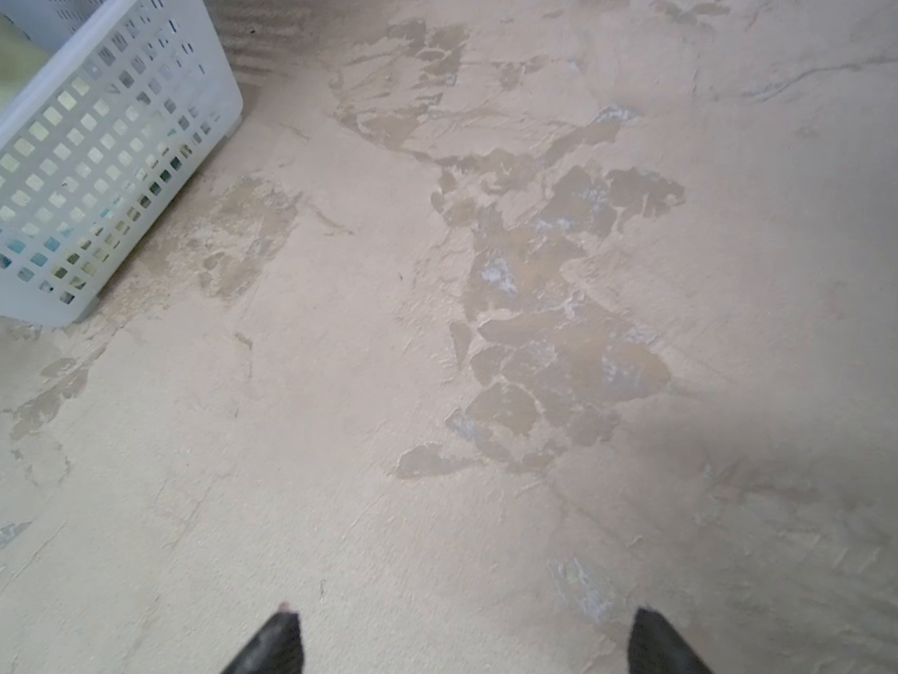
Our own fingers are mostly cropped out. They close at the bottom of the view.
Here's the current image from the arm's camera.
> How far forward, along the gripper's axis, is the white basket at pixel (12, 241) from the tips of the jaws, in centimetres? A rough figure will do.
21
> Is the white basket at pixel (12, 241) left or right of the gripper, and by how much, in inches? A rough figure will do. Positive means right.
-9
